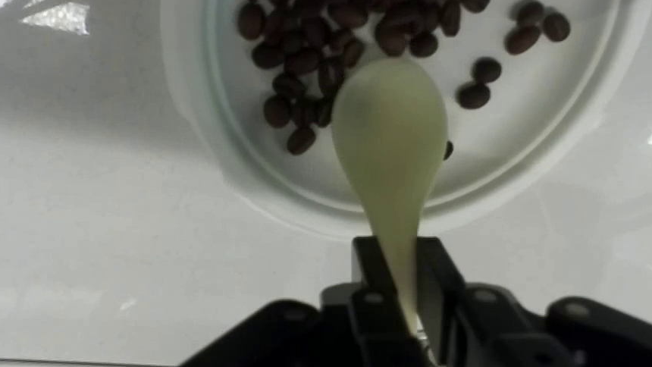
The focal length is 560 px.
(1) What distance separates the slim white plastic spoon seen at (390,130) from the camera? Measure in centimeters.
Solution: About 17.5 cm from the camera.
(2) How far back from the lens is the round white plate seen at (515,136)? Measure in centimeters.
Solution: 21.1 cm or so.
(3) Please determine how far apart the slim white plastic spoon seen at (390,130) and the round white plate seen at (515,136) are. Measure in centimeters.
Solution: Best guess: 6.2 cm.
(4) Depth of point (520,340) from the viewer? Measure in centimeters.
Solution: 10.3 cm or so.
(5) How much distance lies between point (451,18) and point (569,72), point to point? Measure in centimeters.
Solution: They're about 5.3 cm apart.
